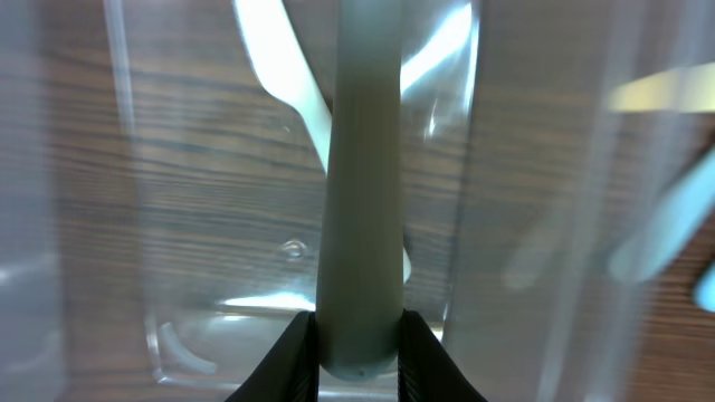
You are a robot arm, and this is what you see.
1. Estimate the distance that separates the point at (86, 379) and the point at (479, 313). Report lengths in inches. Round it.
Around 9 in.
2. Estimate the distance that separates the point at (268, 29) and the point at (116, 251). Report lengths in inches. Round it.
Around 5 in.
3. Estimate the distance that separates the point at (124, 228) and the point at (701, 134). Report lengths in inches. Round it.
Around 11 in.
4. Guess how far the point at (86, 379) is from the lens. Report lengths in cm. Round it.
21 cm from the camera.
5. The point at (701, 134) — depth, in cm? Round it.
Approximately 16 cm.
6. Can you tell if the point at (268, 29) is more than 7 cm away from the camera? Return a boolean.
true
